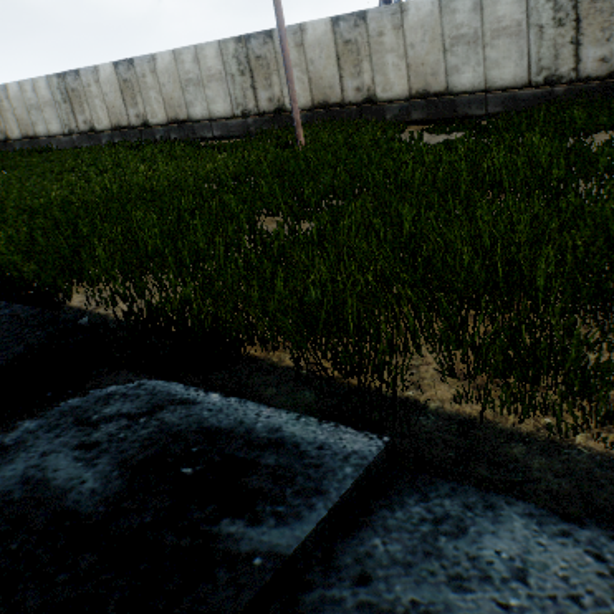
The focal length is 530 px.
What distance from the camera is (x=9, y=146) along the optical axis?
2866 centimetres

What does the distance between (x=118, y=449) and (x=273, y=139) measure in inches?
578

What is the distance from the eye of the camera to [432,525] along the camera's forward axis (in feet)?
9.93

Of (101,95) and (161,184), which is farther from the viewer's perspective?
(101,95)

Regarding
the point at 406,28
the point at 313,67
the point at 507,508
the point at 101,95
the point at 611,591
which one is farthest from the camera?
the point at 101,95

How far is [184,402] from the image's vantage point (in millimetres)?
4291

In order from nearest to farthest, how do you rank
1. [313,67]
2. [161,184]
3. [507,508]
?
[507,508], [161,184], [313,67]

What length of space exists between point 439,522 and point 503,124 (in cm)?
1199

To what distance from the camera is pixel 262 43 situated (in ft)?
59.0

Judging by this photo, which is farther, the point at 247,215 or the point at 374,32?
the point at 374,32

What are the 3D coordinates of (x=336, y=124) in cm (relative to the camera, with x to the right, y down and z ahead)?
(99, -608, 1688)

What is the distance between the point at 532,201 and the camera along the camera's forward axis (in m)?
6.81

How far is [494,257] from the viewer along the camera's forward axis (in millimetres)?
5290

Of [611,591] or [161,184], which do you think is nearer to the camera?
[611,591]

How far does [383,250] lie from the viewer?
5.81 meters

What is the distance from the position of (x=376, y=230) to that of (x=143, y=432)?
393 cm

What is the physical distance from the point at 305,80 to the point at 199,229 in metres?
12.1

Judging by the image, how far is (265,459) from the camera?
3.46 m

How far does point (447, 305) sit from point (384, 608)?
118 inches

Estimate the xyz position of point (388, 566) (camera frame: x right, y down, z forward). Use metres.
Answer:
(0.39, 1.20, 2.71)

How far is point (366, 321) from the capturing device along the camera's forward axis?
15.0 ft

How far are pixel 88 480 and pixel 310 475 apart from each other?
1.31m

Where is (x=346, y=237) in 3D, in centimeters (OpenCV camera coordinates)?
(53, -95, 696)
